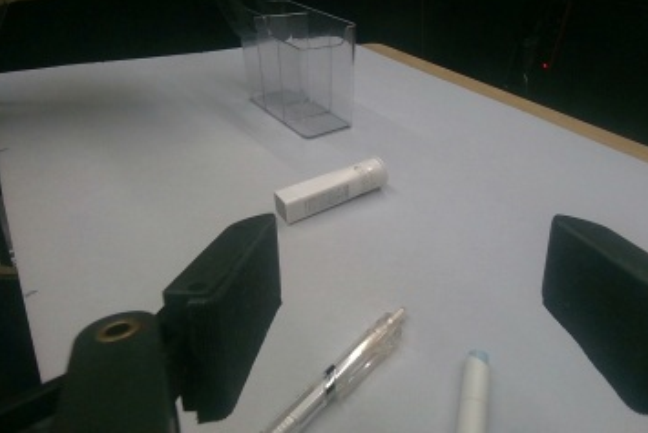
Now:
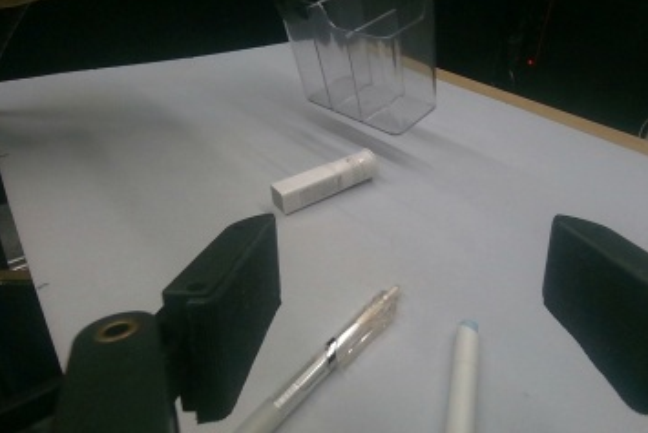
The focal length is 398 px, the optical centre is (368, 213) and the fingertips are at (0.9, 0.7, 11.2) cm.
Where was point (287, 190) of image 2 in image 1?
[291, 199]
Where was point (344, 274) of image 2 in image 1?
[347, 292]
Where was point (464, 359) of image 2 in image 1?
[474, 396]
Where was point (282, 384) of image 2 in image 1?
[276, 417]
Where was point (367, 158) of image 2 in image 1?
[376, 166]
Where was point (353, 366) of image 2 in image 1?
[353, 396]
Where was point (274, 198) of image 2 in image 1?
[278, 206]
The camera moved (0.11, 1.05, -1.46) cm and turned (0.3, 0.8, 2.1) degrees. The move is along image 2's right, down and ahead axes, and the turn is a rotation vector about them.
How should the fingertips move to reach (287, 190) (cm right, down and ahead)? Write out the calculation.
Same point in image 1: (291, 199)
Lens distortion: small
Without the rotation = (291, 199) rotated by (-0.3, -0.8, -2.1) degrees = (285, 204)
Disparity in y = 204 - 190 = 14 px
Pixels from centre = 204 - 213 = -9 px
Depth = (focal length · move down - pixels from centre · move ahead) / disparity = (398 · 1.05 - (-9) · (-1.46)) / 14 = (417.9 - 13.14) / 14 = 404.76 / 14 = 28.9 cm
Right of the camera = (x - centre x) · depth / focal length = (287 - 368) · 28.9 / 398 = -5.9 cm
Down from the camera = (y - centre y) · depth / focal length = (190 - 213) · 28.9 / 398 = -1.7 cm
Offset = (right, down, depth) - fingertips = (-5.9, -1.7, 28.9) - (0.9, 0.7, 11.2) = (-6.8, -2.4, 17.7) cm
If I closed now, would that point be between the fingertips? no
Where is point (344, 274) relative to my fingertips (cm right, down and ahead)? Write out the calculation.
Same point in image 1: (347, 292)
Lens distortion: small
Without the rotation = (347, 292) rotated by (-0.3, -0.8, -2.1) degrees = (344, 295)
Disparity in y = 295 - 274 = 21 px
Pixels from centre = 295 - 213 = 82 px
Depth = (focal length · move down - pixels from centre · move ahead) / disparity = (398 · 1.05 - 82 · (-1.46)) / 21 = (417.9 - (-119.72)) / 21 = 537.62 / 21 = 25.6 cm
Right of the camera = (x - centre x) · depth / focal length = (344 - 368) · 25.6 / 398 = -1.5 cm
Down from the camera = (y - centre y) · depth / focal length = (274 - 213) · 25.6 / 398 = 3.9 cm
Offset = (right, down, depth) - fingertips = (-1.5, 3.9, 25.6) - (0.9, 0.7, 11.2) = (-2.4, 3.2, 14.4) cm
If I closed now, would that point be between the fingertips? no
